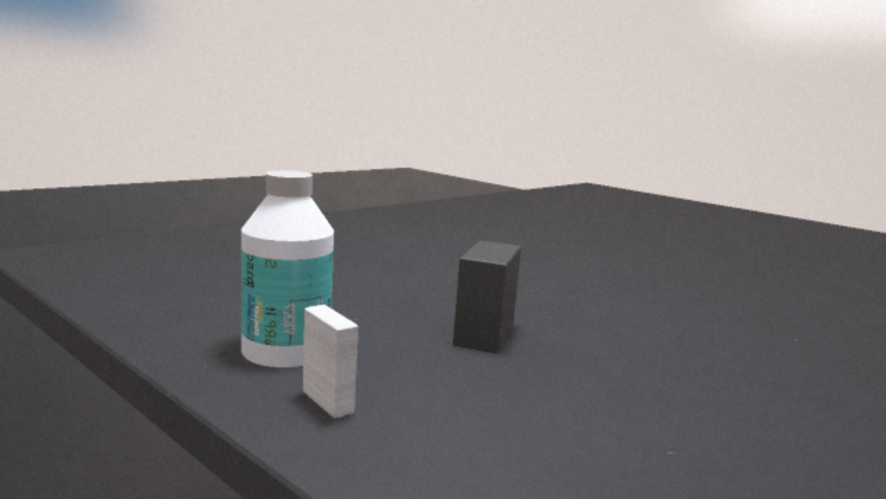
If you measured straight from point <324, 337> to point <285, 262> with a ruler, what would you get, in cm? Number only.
6.9

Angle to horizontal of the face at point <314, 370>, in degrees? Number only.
90

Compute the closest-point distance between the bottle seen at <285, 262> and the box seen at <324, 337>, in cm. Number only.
3.5

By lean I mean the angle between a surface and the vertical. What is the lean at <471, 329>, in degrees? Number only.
0

